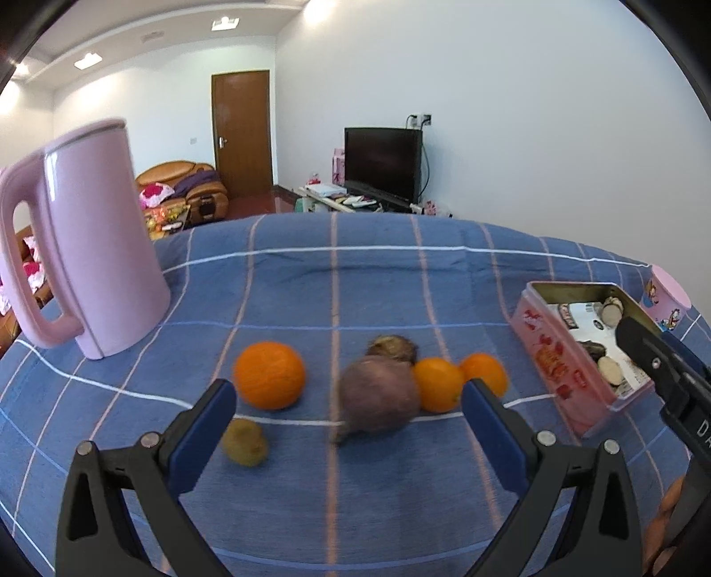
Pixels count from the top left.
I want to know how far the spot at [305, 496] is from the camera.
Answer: 12.0 centimeters
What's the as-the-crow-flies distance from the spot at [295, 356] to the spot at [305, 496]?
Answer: 8.9 centimeters
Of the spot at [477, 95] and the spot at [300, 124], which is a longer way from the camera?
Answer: the spot at [300, 124]
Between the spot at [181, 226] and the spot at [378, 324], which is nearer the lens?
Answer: the spot at [378, 324]
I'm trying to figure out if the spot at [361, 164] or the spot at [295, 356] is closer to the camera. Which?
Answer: the spot at [295, 356]
